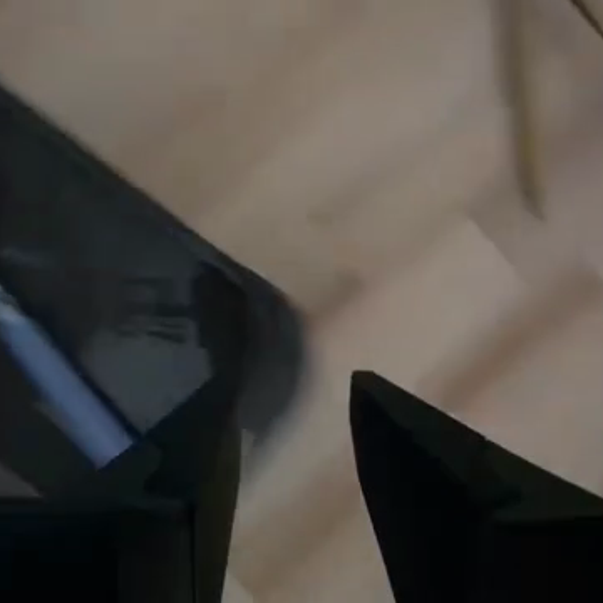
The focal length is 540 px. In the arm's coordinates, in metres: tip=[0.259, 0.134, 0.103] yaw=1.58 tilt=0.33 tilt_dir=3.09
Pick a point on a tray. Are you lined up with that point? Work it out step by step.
Tray: pixel (136, 310)
Going straight down, the gripper lands at: (276, 346)
Offset right in the picture: about -0.056 m
Offset up in the picture: about 0.015 m
Picture right, in the arm's axes = (cos(yaw), sin(yaw)) = (cos(1.58), sin(1.58)) = (-0.009, 1.000)
Picture up, in the arm's axes = (-sin(yaw), cos(yaw)) = (-1.000, -0.009)
Move = offset right * picture right + offset up * picture up = -0.056 * (-0.009, 1.000) + 0.015 * (-1.000, -0.009) = (-0.014, -0.056) m
Target = tip + move = (0.259, 0.134) + (-0.014, -0.056) = (0.245, 0.078) m
Distance to move = sqrt((-0.014)^2 + (-0.056)^2) = 0.058 m
Lined up (within 0.02 m)? 0.058 >= 0.02, so no
